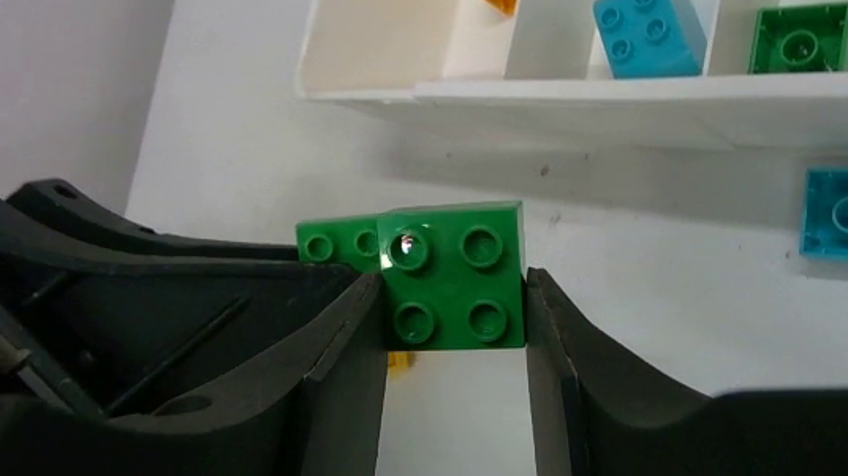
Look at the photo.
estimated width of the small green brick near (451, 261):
3.0 cm.
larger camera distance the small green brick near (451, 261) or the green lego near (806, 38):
The green lego.
